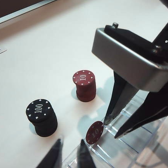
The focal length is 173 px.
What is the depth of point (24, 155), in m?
0.273
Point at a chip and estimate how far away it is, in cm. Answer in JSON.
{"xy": [95, 131], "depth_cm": 26.8}
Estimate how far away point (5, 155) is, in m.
0.273
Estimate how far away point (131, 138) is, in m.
0.283
